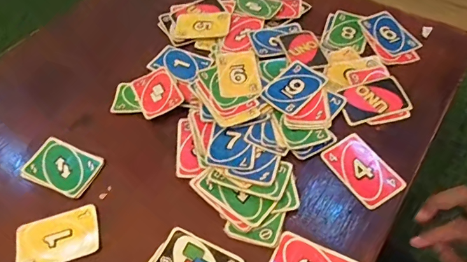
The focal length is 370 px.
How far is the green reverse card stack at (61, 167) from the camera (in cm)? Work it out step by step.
Opposite edges: (32, 155), (92, 181)
Physical size ≈ 7.7 cm
Apparent size = √((92 − 32)² + (181 − 155)²) = 65 px
Distance = focal length × physical size ÷ apparent size = 370 × 7.7 ÷ 65 = 43.8 cm
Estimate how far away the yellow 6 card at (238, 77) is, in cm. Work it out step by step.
Opposite edges: (235, 52), (241, 96)
Physical size ≈ 6.1 cm
Apparent size = √((241 − 235)² + (96 − 52)²) = 44 px
Distance = focal length × physical size ÷ apparent size = 370 × 6.1 ÷ 44 = 51.3 cm
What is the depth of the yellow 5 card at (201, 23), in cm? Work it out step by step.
Opposite edges: (173, 27), (230, 24)
Physical size ≈ 8.6 cm
Apparent size = √((230 − 173)² + (27 − 24)²) = 57 px
Distance = focal length × physical size ÷ apparent size = 370 × 8.6 ÷ 57 = 55.8 cm
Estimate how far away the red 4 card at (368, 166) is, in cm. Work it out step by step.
Opposite edges: (335, 143), (390, 199)
Physical size ≈ 8.7 cm
Apparent size = √((390 − 335)² + (199 − 143)²) = 78 px
Distance = focal length × physical size ÷ apparent size = 370 × 8.7 ÷ 78 = 41.3 cm
